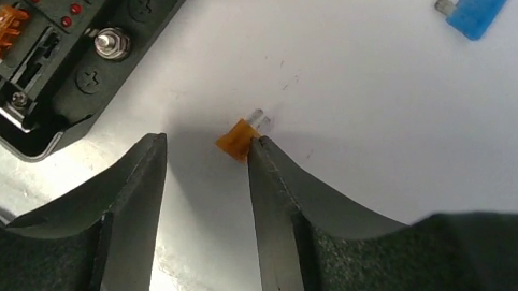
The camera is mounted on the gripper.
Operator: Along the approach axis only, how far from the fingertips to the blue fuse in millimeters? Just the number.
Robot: 34
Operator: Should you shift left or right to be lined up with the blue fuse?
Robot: right
